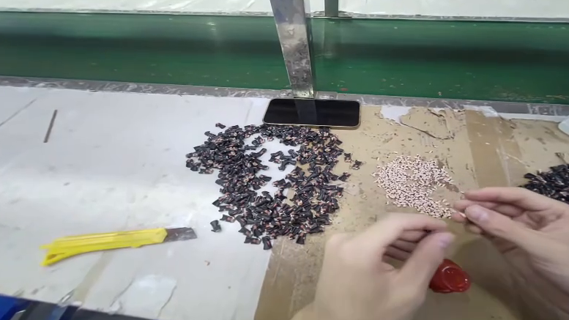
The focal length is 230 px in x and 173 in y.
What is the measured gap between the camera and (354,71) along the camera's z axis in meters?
0.452

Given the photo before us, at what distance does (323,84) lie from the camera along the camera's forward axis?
0.438 meters

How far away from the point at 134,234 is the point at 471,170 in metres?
0.452

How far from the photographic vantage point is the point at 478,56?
0.424 metres

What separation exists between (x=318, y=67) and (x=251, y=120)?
0.237m

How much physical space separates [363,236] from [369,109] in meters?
0.299

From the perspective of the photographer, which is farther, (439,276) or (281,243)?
(281,243)

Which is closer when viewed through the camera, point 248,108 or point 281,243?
point 281,243

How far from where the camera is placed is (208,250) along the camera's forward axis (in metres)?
0.298

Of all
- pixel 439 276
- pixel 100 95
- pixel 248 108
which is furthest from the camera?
pixel 100 95

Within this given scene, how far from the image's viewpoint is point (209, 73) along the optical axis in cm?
50.5

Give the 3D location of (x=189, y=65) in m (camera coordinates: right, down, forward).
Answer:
(-0.207, -0.282, 0.533)

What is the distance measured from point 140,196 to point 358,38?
623 mm

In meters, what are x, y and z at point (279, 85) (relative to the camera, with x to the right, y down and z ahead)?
(-0.006, -0.199, 0.450)

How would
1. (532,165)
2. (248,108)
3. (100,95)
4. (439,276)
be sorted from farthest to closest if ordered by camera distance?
1. (100,95)
2. (248,108)
3. (532,165)
4. (439,276)

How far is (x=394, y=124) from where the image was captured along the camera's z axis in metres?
0.343

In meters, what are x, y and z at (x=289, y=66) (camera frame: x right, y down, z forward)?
(0.009, -0.186, 0.330)

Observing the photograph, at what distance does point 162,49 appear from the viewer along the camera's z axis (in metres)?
0.580

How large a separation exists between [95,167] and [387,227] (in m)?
0.438

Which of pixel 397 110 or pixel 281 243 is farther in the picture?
pixel 397 110

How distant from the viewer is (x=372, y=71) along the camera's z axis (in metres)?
0.444

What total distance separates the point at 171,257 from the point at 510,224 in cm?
34.8

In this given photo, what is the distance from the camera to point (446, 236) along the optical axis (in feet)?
0.522
